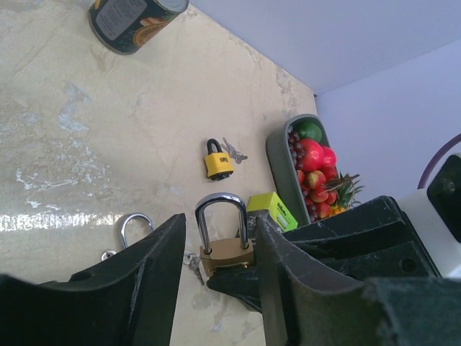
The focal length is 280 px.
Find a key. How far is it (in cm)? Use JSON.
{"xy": [194, 264], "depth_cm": 40.5}
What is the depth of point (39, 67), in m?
0.30
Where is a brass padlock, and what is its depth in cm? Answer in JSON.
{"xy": [229, 252], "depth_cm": 16.3}
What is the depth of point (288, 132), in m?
0.62
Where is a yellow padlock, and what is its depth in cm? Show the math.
Position in the image: (220, 167)
Edges: (204, 161), (229, 156)
Apparent span = √((229 - 204)² + (161 - 156)²) = 25 px
Real span ≈ 4.4 cm
Distance from the camera = focal length · real span / apparent span = 280 · 4.4 / 25 = 49.3 cm
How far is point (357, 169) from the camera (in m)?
0.89
